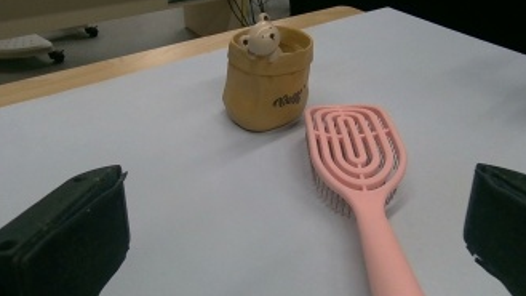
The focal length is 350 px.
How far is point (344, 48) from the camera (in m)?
0.500
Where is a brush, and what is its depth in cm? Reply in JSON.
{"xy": [357, 149], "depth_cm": 27.2}
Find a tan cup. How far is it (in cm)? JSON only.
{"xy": [264, 96], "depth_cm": 31.0}
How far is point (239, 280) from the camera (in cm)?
21.7
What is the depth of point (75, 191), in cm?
7.3
